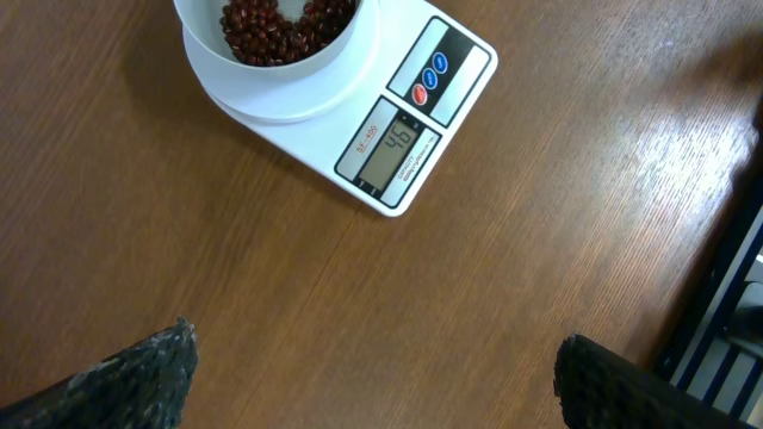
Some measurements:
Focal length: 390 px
Which side would I find the white bowl at (208, 17) on relative to my fingers, left or right?
A: left B: right
A
Is the display at (401, 136) to your left, gripper-wise?
A: No B: Yes
A
What's the planar correction from the current tool axis to the scale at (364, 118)?
1.3 centimetres to the left; 1.0 centimetres up.
Is the white bowl at (208, 17) higher or lower than the gripper's aim point in the wrist camera, and by what distance?
A: 7.8 centimetres up B: 7.8 centimetres down
A
Distance the end effector must still advance to come level with the display at (401, 136)?
A: 36.5 centimetres B: 21.7 centimetres C: 12.9 centimetres
B
